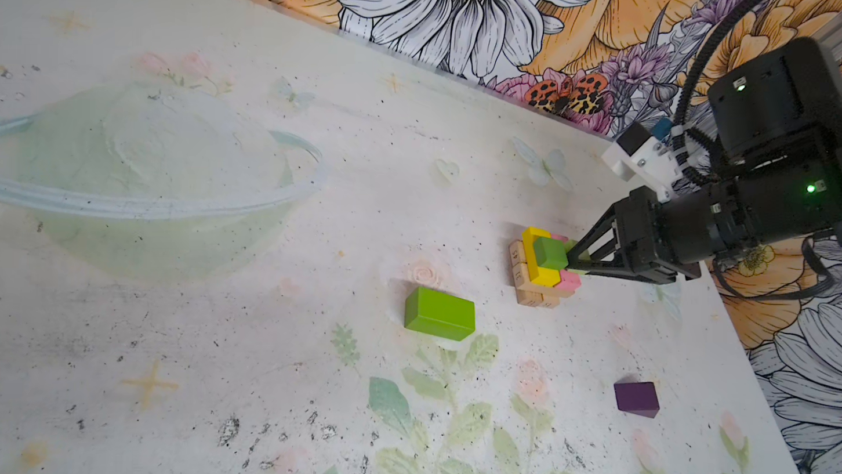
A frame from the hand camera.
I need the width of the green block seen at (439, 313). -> It measures about 3.8 cm.
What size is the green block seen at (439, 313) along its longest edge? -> 6.6 cm, roughly.
